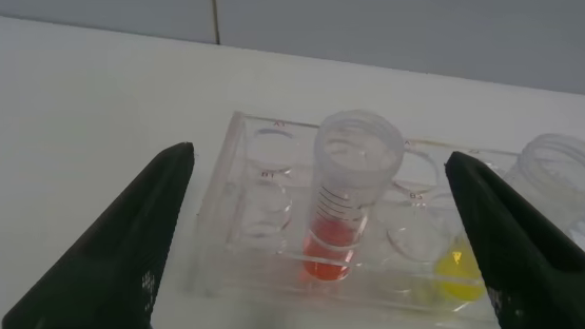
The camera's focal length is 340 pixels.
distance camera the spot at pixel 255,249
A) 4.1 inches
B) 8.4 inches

B

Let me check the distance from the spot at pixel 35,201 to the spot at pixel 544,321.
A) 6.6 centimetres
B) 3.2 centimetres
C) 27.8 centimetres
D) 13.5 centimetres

C

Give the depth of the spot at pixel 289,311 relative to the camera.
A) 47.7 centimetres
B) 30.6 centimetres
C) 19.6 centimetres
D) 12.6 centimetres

C

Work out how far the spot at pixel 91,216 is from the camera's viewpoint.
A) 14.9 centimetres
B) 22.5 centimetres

B

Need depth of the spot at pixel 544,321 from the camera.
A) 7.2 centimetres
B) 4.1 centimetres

A

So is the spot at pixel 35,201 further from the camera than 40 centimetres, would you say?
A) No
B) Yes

A

